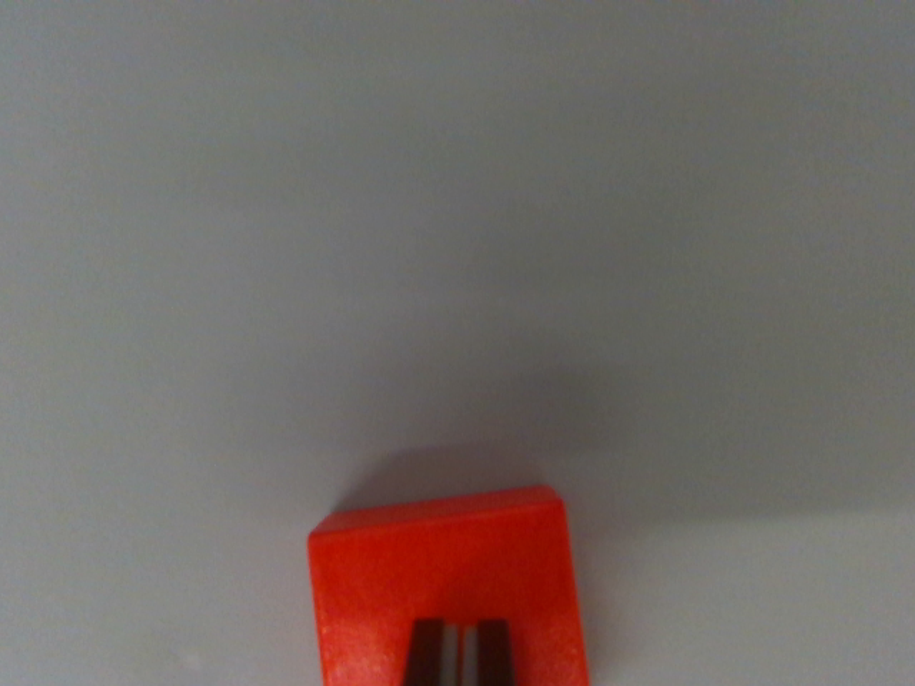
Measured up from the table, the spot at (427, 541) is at 0.018 meters.
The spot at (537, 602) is 0.018 meters above the table.
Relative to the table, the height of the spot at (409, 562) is 0.018 meters.
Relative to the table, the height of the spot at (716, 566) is 0.000 meters.
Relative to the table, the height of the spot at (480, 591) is 0.018 meters.
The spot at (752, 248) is 0.000 meters above the table.
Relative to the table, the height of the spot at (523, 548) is 0.018 meters.
